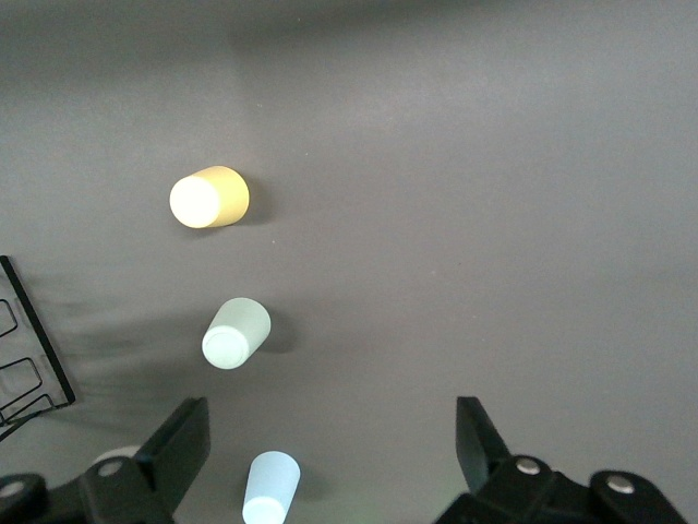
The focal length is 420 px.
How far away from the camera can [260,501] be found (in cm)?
55.0

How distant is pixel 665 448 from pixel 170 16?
35.75 inches

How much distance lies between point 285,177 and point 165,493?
45.7cm

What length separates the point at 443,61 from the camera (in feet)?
1.668

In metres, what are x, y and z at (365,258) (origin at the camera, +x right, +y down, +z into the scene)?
(0.019, -0.007, 0.565)

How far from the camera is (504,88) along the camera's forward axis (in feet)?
1.693

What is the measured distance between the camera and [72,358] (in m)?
0.597

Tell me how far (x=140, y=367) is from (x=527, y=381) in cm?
55.8

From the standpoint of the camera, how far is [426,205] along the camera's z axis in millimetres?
549

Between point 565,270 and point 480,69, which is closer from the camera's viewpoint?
point 480,69

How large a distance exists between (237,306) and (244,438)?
0.217 meters

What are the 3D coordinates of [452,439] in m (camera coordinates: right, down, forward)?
(0.150, 0.263, 0.629)

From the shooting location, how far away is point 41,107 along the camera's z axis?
51.9cm

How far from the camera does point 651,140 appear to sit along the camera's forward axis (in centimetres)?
53.0

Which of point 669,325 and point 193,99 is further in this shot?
point 669,325

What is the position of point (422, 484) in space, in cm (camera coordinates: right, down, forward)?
(10.9, 34.0, 64.8)

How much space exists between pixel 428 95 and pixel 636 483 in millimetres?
496

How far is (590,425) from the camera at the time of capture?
24.60 inches

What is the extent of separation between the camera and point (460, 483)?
64.7 centimetres

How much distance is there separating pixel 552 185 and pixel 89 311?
25.45 inches

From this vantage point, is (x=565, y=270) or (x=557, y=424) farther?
(x=557, y=424)
